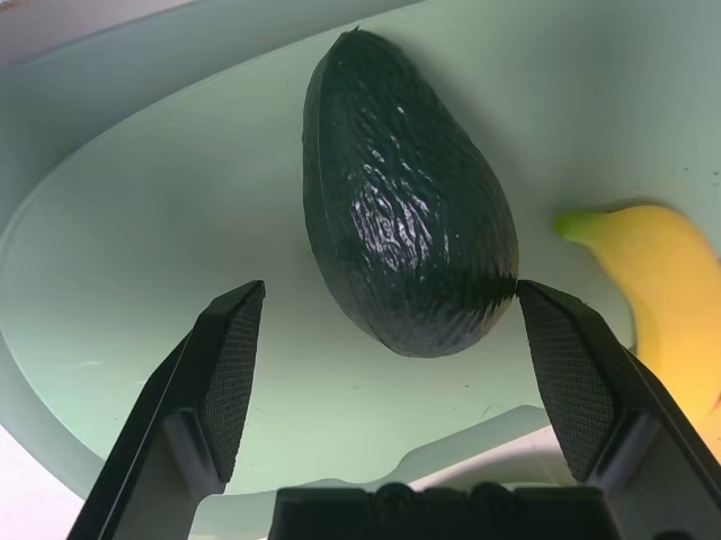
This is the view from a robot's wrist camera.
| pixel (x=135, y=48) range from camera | 12.5 cm. |
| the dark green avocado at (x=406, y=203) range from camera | 10.7 cm. |
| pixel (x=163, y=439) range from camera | 7.6 cm. |
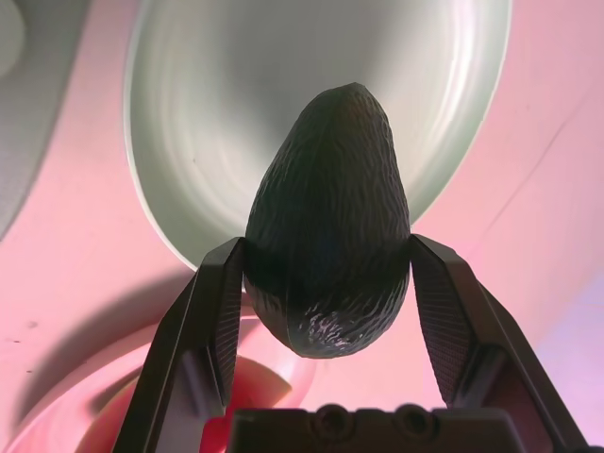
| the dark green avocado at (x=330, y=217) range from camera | 10.3 cm. |
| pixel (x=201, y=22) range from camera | 12.8 cm. |
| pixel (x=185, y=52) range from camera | 13.1 cm. |
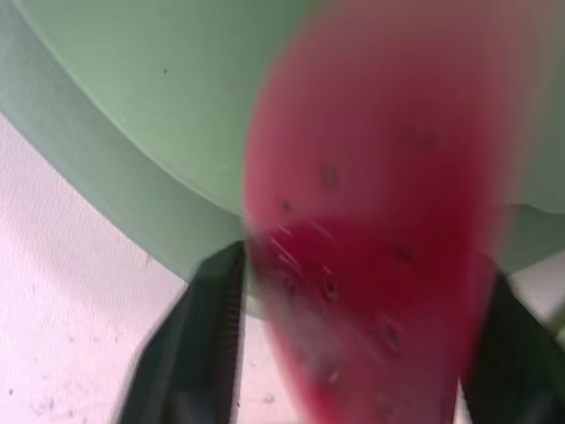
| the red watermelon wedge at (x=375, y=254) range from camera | 9.9 cm. |
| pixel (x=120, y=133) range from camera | 11.9 cm. |
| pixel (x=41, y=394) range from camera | 15.4 cm. |
